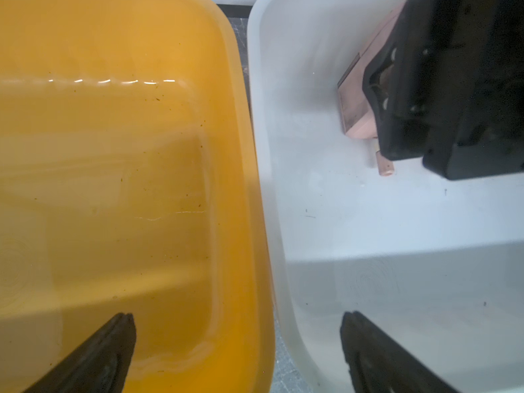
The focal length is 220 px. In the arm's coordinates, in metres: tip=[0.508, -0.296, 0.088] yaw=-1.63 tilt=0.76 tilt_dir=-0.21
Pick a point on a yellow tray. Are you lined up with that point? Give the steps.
Yellow tray: at (90, 196)
Going straight down, the gripper lands at: (222, 298)
Offset right in the picture ≈ -0.100 m
Offset up in the picture ≈ 0.069 m
Picture right, in the arm's axes = (cos(yaw), sin(yaw)) = (cos(-1.63), sin(-1.63)) = (-0.059, -0.998)
Picture up, in the arm's axes = (-sin(yaw), cos(yaw)) = (0.998, -0.059)
Move = offset right × picture right + offset up × picture up = -0.100 × (-0.059, -0.998) + 0.069 × (0.998, -0.059) = (0.075, 0.096) m
Target = tip + move = (0.508, -0.296) + (0.075, 0.096) = (0.583, -0.200) m
Length of the move = √(0.075² + 0.096²) = 0.122 m
Lined up (within 0.02 m)? 0.122 ≥ 0.02, so no
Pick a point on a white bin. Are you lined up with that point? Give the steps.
White bin: at (410, 247)
Going straight down, the gripper lands at: (222, 298)
Offset right in the picture ≈ 0.163 m
Offset up in the picture ≈ 0.035 m
Picture right, in the arm's axes = (cos(yaw), sin(yaw)) = (cos(-1.63), sin(-1.63)) = (-0.059, -0.998)
Picture up, in the arm's axes = (-sin(yaw), cos(yaw)) = (0.998, -0.059)
Move = offset right × picture right + offset up × picture up = 0.163 × (-0.059, -0.998) + 0.035 × (0.998, -0.059) = (0.025, -0.165) m
Target = tip + move = (0.508, -0.296) + (0.025, -0.165) = (0.533, -0.461) m
Length of the move = √(0.025² + (-0.165)²) = 0.167 m
Lined up (within 0.02 m)? 0.167 ≥ 0.02, so no
